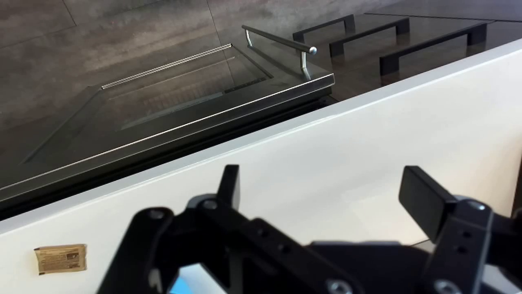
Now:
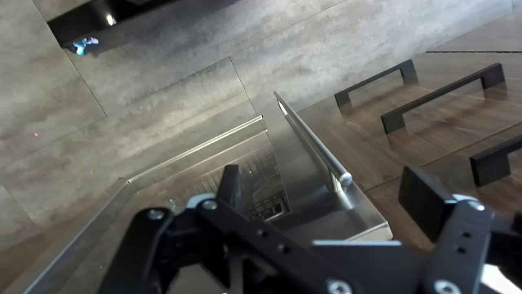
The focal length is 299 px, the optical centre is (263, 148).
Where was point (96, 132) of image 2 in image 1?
[63, 40]
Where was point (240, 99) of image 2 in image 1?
[208, 30]
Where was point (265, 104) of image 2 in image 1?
[230, 38]
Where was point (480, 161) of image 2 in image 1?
[385, 58]
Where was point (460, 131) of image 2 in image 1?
[377, 54]
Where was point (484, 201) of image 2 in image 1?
[382, 81]
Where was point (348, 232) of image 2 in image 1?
[311, 79]
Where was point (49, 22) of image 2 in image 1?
out of view
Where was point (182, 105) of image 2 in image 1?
[154, 27]
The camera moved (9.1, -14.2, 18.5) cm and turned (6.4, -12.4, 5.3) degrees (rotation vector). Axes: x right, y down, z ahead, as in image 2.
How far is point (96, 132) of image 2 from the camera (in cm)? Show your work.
Same point in image 1: (63, 40)
Lens distortion: small
Without the rotation = (63, 40) rotated by (-6.4, 12.4, -5.3) degrees = (144, 99)
Parallax in x = 144 - 96 = 48 px
Pixels from centre = 144 - 263 = -119 px
Depth = (focal length * move right - pixels from centre * move ahead) / parallax = (299 * 9.1 - (-119) * 18.5) / 48 = (2720.9 - (-2201.5)) / 48 = 4922.4 / 48 = 102.5 cm
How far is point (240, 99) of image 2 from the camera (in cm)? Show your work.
Same point in image 1: (208, 30)
Lens distortion: small
Without the rotation = (208, 30) rotated by (-6.4, 12.4, -5.3) degrees = (266, 71)
Parallax in y = 71 - 99 = -28 px
Pixels from centre = 71 - 148 = -77 px
Depth = (focal length * move down - pixels from centre * move ahead) / parallax = (299 * (-14.2) - (-77) * 18.5) / (-28) = (-4245.8 - (-1424.5)) / (-28) = -2821.3 / (-28) = 100.8 cm
